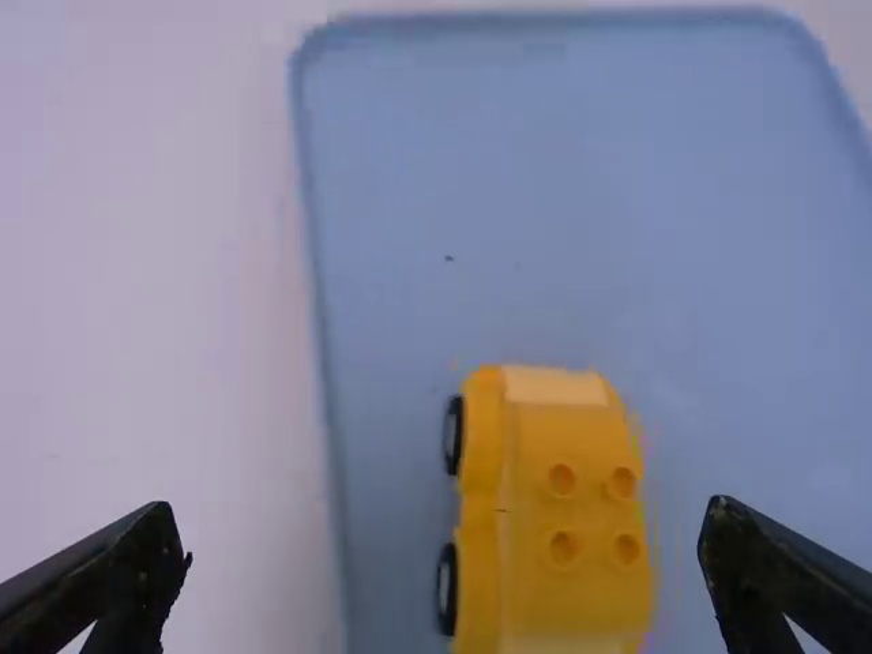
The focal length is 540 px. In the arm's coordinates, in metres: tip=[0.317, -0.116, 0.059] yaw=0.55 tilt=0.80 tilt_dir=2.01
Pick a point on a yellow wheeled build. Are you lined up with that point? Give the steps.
Yellow wheeled build: at (542, 572)
Spot straight below the gripper: (413, 527)
Offset right in the picture ≈ 0.029 m
Offset up in the picture ≈ -0.011 m
Picture right, in the arm's axes = (cos(yaw), sin(yaw)) = (cos(0.55), sin(0.55)) = (0.853, 0.523)
Picture up, in the arm's axes = (-sin(yaw), cos(yaw)) = (-0.523, 0.853)
Move = offset right * picture right + offset up * picture up = 0.029 * (0.853, 0.523) + (-0.011) * (-0.523, 0.853) = (0.030, 0.006) m
Target = tip + move = (0.317, -0.116) + (0.030, 0.006) = (0.347, -0.110) m
Distance to move = sqrt(0.030^2 + 0.006^2) = 0.031 m
Lined up (within 0.02 m)? 0.031 >= 0.02, so no
